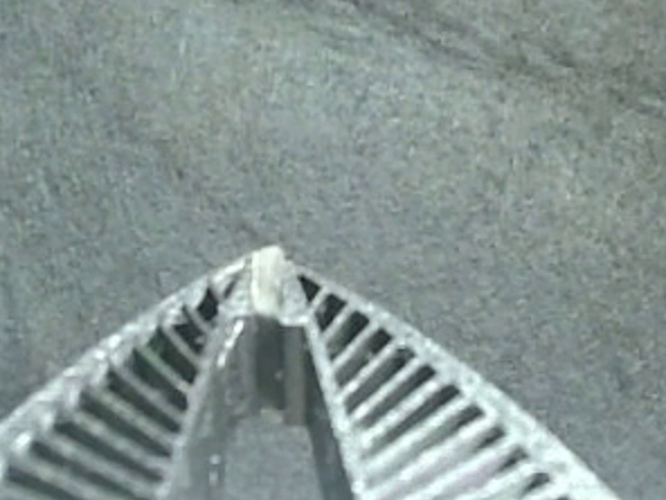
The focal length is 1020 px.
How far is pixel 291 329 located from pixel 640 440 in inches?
3.12

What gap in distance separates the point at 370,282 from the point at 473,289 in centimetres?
1.8

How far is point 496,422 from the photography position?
10.2 centimetres

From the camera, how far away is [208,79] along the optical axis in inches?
6.95

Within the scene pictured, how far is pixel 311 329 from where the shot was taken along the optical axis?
118 mm

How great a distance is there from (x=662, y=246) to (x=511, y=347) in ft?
0.115

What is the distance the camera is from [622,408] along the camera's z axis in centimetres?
17.3

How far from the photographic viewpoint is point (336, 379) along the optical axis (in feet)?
0.368

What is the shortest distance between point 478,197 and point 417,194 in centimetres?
1.1

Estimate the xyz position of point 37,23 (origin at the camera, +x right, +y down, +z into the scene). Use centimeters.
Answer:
(-5.1, -3.9, 17.4)

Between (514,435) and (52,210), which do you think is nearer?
(514,435)

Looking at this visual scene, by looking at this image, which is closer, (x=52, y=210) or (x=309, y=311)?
(x=309, y=311)

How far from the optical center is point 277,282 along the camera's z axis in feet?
0.415

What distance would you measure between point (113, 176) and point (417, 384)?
0.259 feet

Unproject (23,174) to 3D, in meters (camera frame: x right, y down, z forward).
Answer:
(-0.050, -0.012, 0.167)

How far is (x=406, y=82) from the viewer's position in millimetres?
183

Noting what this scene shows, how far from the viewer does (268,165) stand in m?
0.174

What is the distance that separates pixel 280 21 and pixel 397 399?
94 millimetres

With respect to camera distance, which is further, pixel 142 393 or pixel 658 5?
pixel 658 5

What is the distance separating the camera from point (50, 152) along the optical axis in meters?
0.169

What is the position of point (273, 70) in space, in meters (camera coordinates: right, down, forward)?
(-0.011, -0.032, 0.179)
